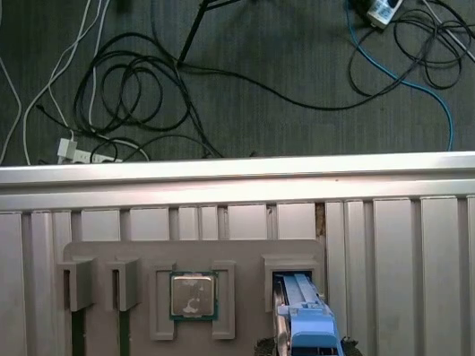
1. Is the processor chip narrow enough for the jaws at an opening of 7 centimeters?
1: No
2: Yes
2
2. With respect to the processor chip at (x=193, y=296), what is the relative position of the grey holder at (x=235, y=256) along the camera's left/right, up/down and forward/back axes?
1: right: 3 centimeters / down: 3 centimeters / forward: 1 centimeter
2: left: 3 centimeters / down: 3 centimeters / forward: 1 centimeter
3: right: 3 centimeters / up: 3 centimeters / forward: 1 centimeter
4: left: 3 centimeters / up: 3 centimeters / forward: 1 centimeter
3
